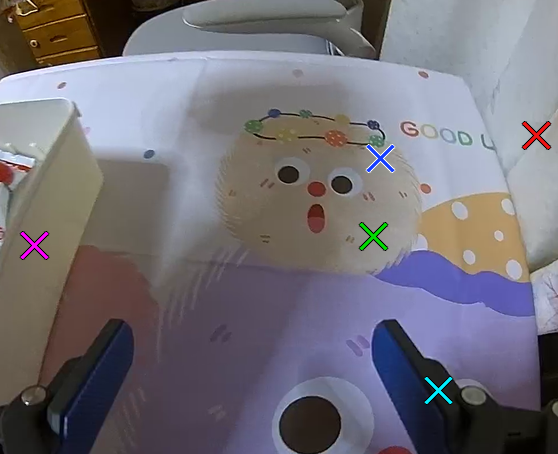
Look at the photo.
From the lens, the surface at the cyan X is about 3.1 inches away.
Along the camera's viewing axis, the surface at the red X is 9.5 inches out.
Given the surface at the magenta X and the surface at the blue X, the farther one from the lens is the surface at the blue X.
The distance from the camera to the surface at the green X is 10.3 inches.
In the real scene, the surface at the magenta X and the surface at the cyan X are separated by 9.0 inches, point to point.
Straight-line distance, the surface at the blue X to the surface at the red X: 5.9 inches.
